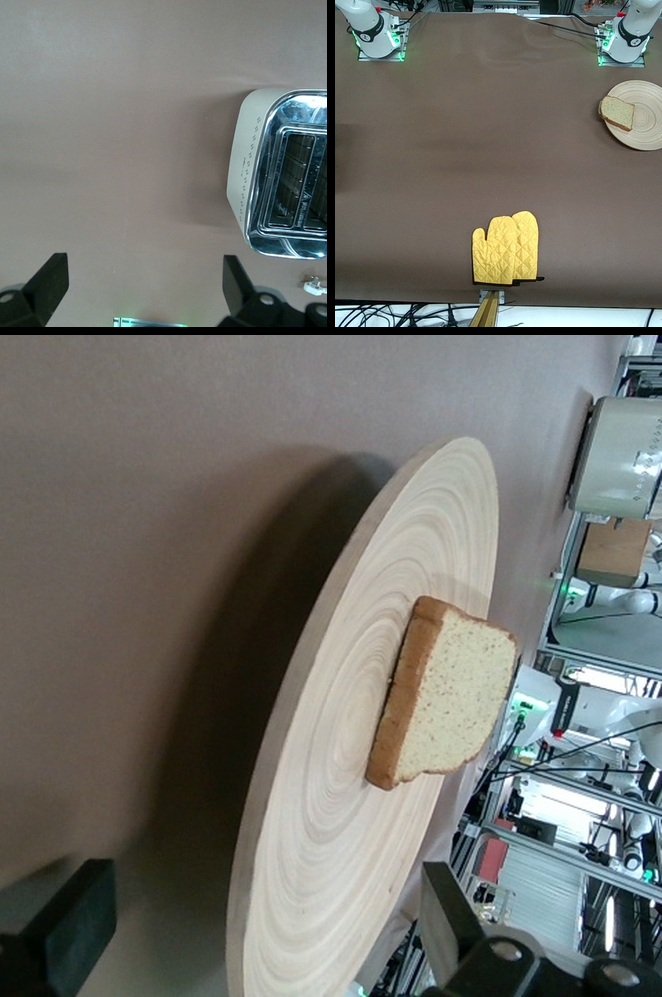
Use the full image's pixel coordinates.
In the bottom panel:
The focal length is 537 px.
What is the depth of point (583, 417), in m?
1.173
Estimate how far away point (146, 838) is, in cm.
17.2
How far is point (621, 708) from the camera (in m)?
1.196
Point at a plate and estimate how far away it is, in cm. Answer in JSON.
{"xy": [328, 804], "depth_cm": 27.1}
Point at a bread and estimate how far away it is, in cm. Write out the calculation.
Position in the image: (452, 686)
Opposite edges: (422, 773), (471, 616)
Apparent size = sqrt((471 - 422)^2 + (773 - 616)^2) = 164 px
Physical size: about 10.3 cm
Depth = focal length * physical size / apparent size = 537 * 10.3 / 164 = 33.7 cm
